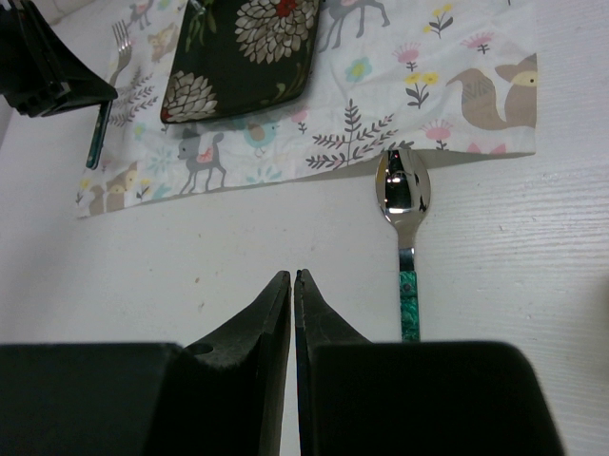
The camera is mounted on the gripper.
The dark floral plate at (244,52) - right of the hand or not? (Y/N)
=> N
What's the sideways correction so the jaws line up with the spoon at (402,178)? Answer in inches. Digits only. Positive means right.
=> 3.1
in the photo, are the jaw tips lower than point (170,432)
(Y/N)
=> N
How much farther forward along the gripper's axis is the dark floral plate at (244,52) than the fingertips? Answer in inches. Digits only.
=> 13.6
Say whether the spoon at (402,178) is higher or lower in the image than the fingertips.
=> higher
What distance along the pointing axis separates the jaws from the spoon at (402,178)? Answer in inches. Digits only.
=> 5.1
